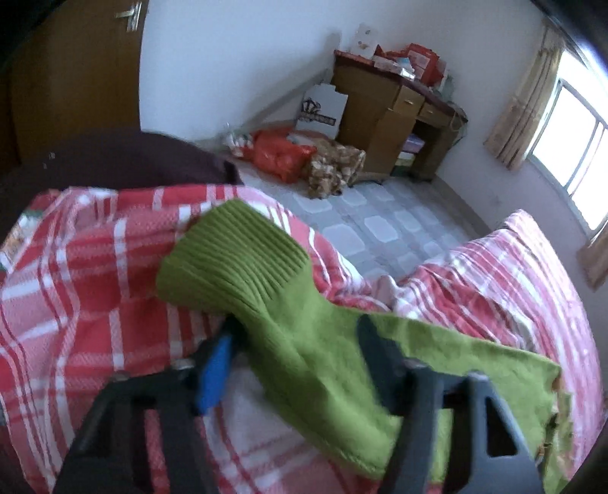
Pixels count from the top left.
is the point at (187, 315) nearer to camera compared to the cluttered wooden desk located at (395, 114)
(yes/no)
Yes.
Camera distance of the point at (133, 420)? Roughly is fine.
Maybe 39 mm.
I want the one farther from the camera, the point at (457, 225) or the point at (298, 389).
Probably the point at (457, 225).
